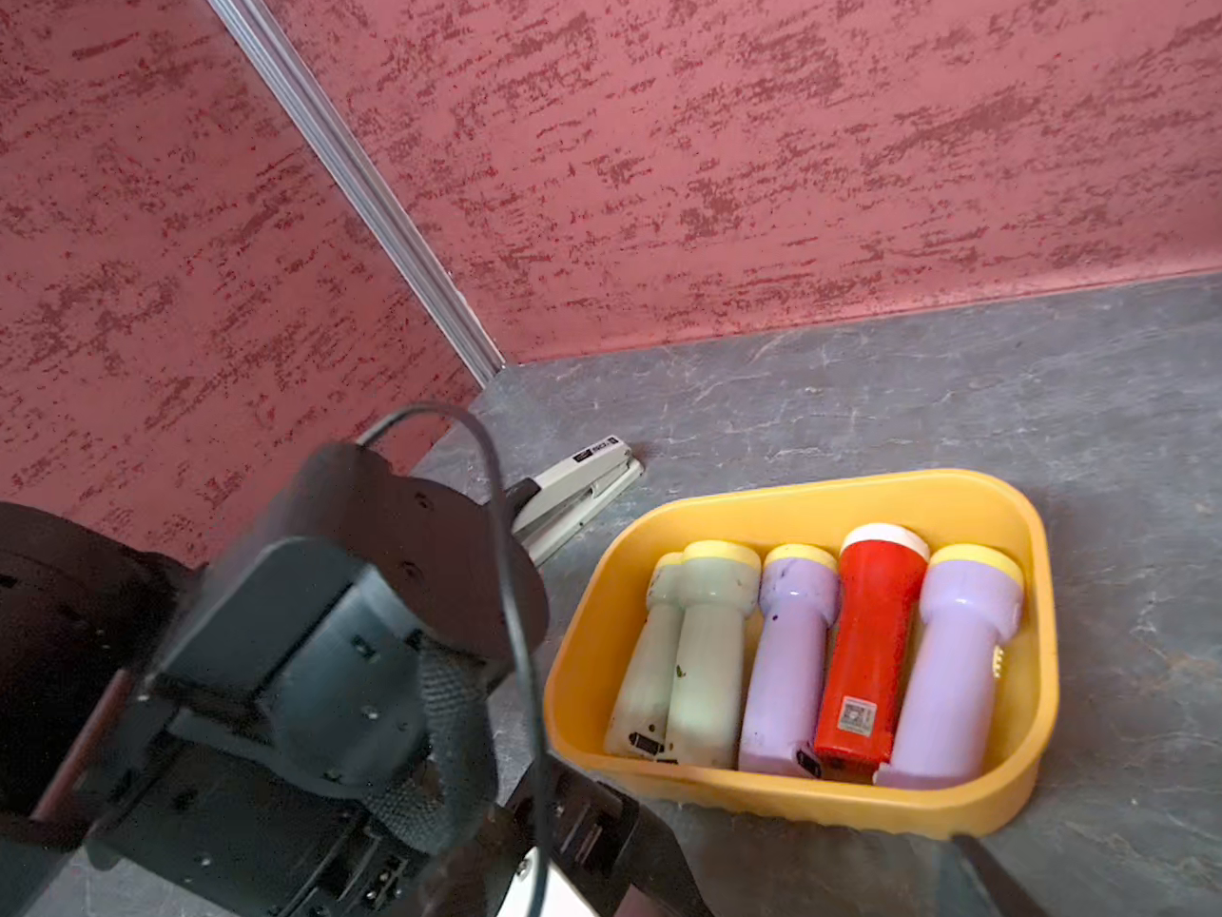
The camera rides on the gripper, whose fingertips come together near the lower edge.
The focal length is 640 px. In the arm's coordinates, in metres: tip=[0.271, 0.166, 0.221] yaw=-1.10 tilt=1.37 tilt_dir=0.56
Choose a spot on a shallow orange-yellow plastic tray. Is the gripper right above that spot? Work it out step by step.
Shallow orange-yellow plastic tray: at (955, 505)
Where the gripper would land: below the picture
Gap right in the picture ≈ 0.073 m
Gap up in the picture ≈ 0.219 m
Picture right, in the arm's axes = (cos(yaw), sin(yaw)) = (cos(-1.10), sin(-1.10)) = (0.454, -0.891)
Picture up, in the arm's axes = (-sin(yaw), cos(yaw)) = (0.891, 0.454)
Move = gap right × picture right + gap up × picture up = 0.073 × (0.454, -0.891) + 0.219 × (0.891, 0.454) = (0.228, 0.034) m
New position = tip + move = (0.271, 0.166) + (0.228, 0.034) = (0.499, 0.200) m
Length of the move = √(0.228² + 0.034²) = 0.231 m
Lined up (within 0.02 m)? 0.231 ≥ 0.02, so no
